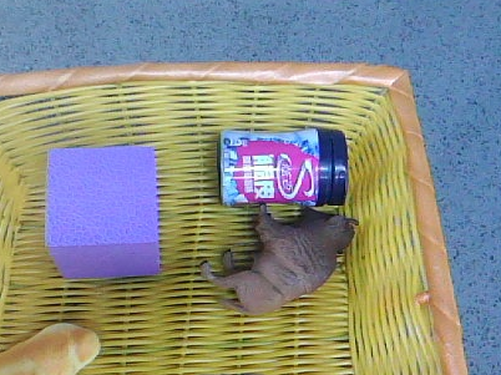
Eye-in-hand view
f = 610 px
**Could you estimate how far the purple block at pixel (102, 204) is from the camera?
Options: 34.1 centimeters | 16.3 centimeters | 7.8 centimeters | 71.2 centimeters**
34.1 centimeters

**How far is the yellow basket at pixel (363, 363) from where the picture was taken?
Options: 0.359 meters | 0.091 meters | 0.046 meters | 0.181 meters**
0.359 meters

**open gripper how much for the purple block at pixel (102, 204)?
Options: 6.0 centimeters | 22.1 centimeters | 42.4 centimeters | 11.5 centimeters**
6.0 centimeters

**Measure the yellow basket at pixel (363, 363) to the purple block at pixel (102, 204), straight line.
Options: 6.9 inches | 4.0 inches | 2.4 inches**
6.9 inches

